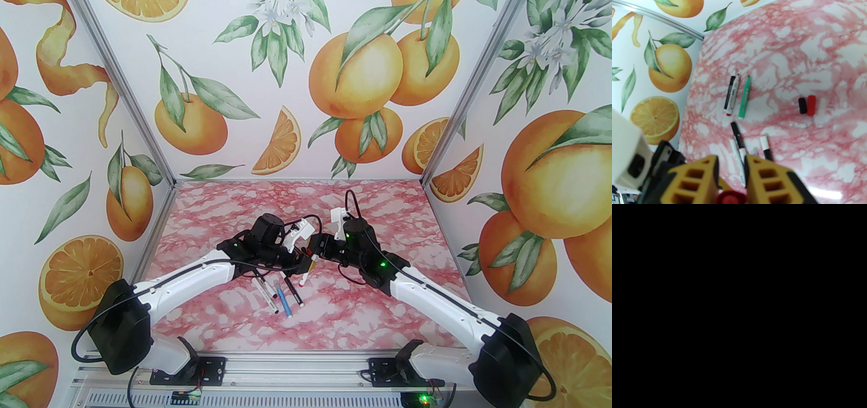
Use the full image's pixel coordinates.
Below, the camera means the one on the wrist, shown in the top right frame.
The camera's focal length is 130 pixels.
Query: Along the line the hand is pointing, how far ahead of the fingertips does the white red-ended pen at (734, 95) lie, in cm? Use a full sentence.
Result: Measured along the approach axis, the fingertips are short of the white red-ended pen at (734, 95) by 28.8 centimetres.
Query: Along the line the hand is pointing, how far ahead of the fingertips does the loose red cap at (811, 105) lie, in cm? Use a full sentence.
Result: Measured along the approach axis, the fingertips are short of the loose red cap at (811, 105) by 12.9 centimetres.
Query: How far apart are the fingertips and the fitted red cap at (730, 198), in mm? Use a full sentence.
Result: From the fingertips, the distance to the fitted red cap at (730, 198) comes to 35 millimetres.
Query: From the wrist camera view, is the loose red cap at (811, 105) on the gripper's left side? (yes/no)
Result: no
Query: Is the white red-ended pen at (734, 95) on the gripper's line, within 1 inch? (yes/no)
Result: no
